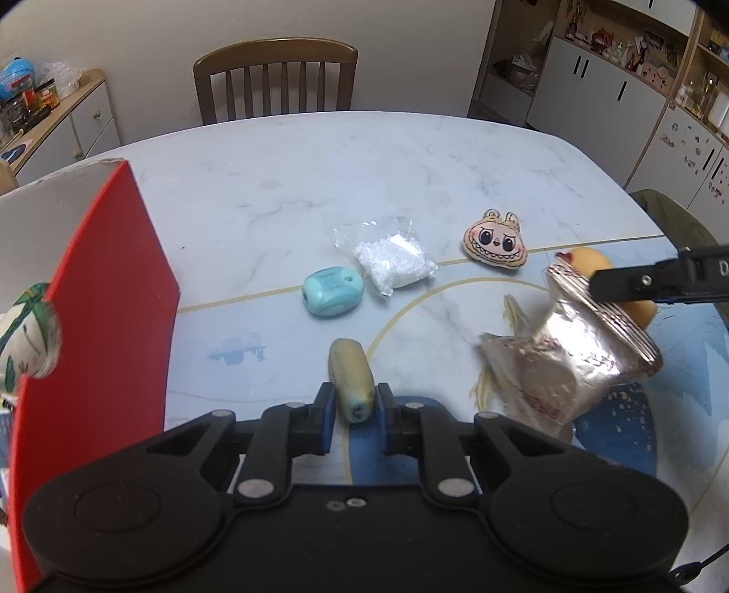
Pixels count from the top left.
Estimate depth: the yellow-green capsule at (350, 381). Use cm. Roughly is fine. 15 cm from the camera.
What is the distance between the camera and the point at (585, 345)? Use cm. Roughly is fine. Somewhere near 15 cm.
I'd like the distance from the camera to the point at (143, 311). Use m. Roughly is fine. 0.16 m.
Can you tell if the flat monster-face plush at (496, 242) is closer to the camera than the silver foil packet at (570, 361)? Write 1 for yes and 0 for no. 0
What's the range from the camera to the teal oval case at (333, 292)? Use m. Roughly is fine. The depth is 0.20 m.
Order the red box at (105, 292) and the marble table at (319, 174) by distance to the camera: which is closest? The red box, by the look of it.
